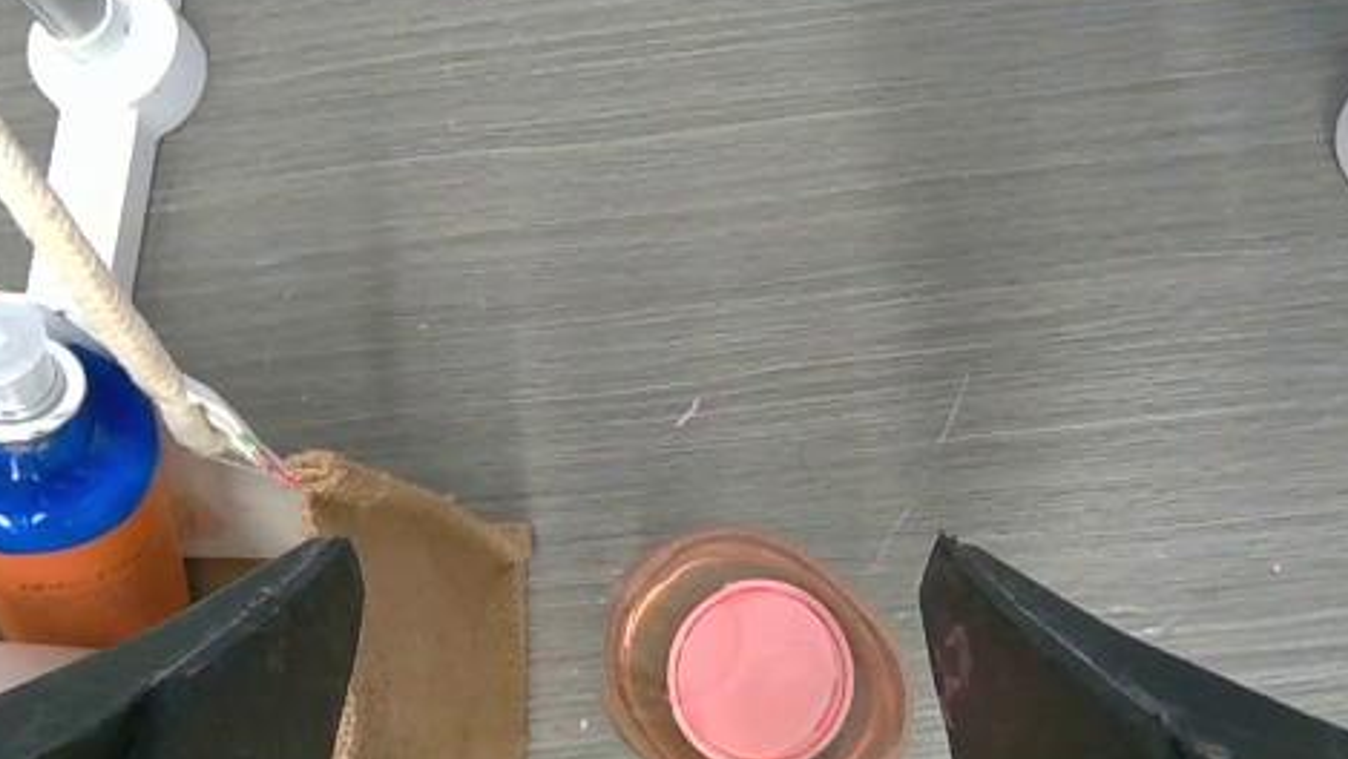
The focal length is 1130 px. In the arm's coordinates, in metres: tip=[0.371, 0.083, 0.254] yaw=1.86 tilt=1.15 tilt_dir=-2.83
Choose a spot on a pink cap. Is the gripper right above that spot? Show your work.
Pink cap: at (754, 679)
Going straight down, the gripper lands at: (667, 625)
Offset right in the image ~ 0.016 m
Offset up in the image ~ -0.011 m
Image right, in the arm's axes = (cos(yaw), sin(yaw)) = (cos(1.86), sin(1.86)) = (-0.285, 0.958)
Image up, in the arm's axes = (-sin(yaw), cos(yaw)) = (-0.958, -0.285)
Move = offset right * image right + offset up * image up = 0.016 * (-0.285, 0.958) + (-0.011) * (-0.958, -0.285) = (0.006, 0.018) m
Goal = tip + move = (0.371, 0.083) + (0.006, 0.018) = (0.377, 0.101) m
Distance to move = sqrt(0.006**2 + 0.018**2) = 0.019 m
Lined up (within 0.02 m)? 0.019 < 0.02, so yes
